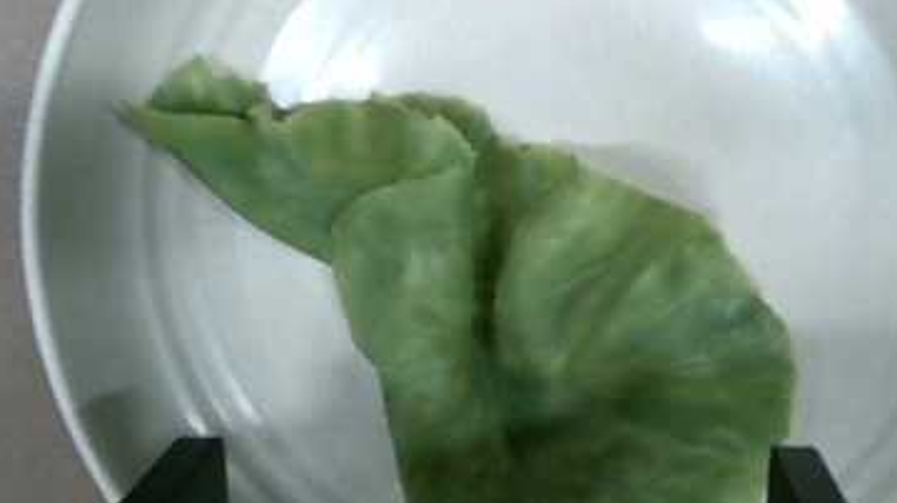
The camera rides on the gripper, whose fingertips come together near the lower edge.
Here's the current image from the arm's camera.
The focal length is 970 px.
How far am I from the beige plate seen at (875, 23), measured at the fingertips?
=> about 112mm
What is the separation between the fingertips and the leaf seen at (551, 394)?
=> about 21mm
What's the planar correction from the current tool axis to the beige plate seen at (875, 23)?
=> 72mm right, then 81mm up
